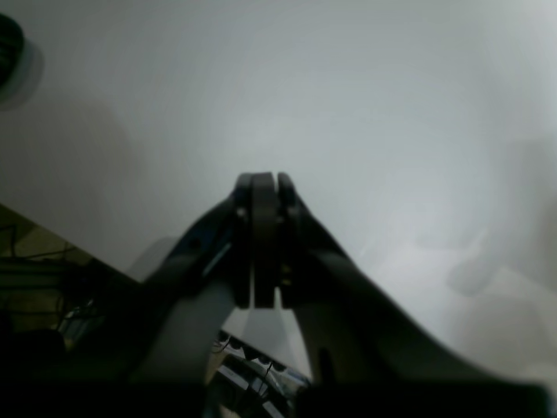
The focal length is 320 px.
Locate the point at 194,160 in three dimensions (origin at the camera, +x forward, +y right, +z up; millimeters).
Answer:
(212, -58, 33)

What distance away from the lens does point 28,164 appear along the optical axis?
21.1 cm

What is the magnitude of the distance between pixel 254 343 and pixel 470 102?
0.217 meters

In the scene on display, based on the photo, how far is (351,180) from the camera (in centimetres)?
21.0

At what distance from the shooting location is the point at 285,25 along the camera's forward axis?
0.799 ft

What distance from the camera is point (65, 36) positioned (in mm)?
240

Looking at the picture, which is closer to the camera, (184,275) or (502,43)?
(184,275)

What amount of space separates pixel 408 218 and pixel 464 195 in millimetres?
41

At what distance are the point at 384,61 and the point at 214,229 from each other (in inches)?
8.22

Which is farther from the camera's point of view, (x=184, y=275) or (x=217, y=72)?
(x=217, y=72)

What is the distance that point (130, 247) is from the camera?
19.6cm

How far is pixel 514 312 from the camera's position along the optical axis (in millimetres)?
190

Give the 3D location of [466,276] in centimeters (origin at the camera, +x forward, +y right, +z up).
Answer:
(19.5, 11.2, -4.1)

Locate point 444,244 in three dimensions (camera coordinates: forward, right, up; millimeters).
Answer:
(200, 102, -22)

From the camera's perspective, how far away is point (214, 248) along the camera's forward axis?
0.263 feet

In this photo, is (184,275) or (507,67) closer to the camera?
(184,275)

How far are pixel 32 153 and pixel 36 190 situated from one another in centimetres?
2.9

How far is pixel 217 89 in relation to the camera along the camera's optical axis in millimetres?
228

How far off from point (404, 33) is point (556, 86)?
112 millimetres

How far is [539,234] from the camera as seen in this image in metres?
0.203

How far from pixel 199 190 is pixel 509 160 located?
8.10 inches
